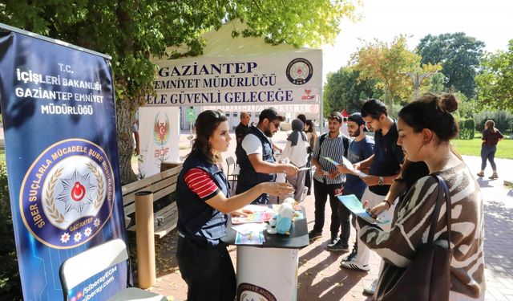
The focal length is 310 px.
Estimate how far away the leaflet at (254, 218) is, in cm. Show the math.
Endpoints: (231, 219), (272, 216)
Real size ≈ 34.7 cm
Size in the image = √((272 - 231)² + (219 - 216)²) = 41 px
Distance = focal length · real size / size in the image = 310 · 34.7 / 41 = 262.4 cm
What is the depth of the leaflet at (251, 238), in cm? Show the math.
Endpoints: (234, 239), (264, 238)
Real size ≈ 21.1 cm
Size in the image = √((264 - 234)² + (239 - 238)²) = 30 px
Distance = focal length · real size / size in the image = 310 · 21.1 / 30 = 218.0 cm
